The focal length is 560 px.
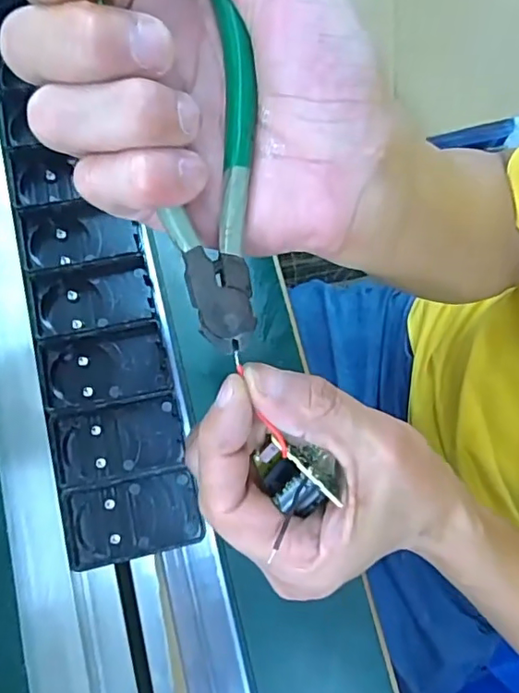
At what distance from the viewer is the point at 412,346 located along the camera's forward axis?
1.740 ft

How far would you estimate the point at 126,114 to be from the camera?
6.26 inches

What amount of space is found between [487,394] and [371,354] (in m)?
0.155

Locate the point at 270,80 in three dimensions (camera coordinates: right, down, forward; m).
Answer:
(0.003, -0.087, 0.181)

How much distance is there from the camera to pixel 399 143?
0.202m

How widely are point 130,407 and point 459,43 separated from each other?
0.572 metres

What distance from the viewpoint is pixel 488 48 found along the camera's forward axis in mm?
651

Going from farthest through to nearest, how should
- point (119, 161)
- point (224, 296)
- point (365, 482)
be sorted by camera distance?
point (365, 482), point (224, 296), point (119, 161)

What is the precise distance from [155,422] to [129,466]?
0.028 m

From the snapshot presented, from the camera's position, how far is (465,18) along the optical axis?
0.607 meters

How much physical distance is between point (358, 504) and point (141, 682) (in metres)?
0.195

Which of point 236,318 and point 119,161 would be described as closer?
point 119,161

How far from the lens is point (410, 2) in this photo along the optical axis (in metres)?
0.569

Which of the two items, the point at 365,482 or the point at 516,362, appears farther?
the point at 516,362

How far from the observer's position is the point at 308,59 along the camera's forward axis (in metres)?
0.175

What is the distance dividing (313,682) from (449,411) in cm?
22.7

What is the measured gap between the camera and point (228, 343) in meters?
0.194

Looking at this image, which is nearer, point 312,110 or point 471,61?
point 312,110

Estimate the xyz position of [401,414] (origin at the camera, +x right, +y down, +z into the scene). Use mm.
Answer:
(136, 65, 534)

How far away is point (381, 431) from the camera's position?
8.42 inches

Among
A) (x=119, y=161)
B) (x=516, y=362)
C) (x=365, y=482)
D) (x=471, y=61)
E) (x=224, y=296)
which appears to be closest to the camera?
(x=119, y=161)

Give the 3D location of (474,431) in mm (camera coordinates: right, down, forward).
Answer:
(169, 66, 437)

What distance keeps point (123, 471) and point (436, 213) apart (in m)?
0.219
